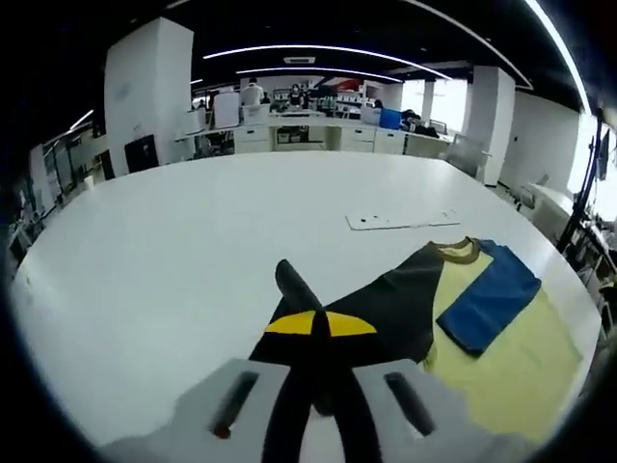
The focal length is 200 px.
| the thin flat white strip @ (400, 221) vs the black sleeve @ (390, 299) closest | the black sleeve |
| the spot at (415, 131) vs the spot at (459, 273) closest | the spot at (459, 273) |
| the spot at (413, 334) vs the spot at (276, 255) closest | the spot at (413, 334) |
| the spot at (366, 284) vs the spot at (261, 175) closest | the spot at (366, 284) |
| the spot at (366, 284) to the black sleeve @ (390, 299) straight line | 43 mm |
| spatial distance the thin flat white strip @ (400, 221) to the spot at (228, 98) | 2142 mm |
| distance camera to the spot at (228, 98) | 1667 mm |
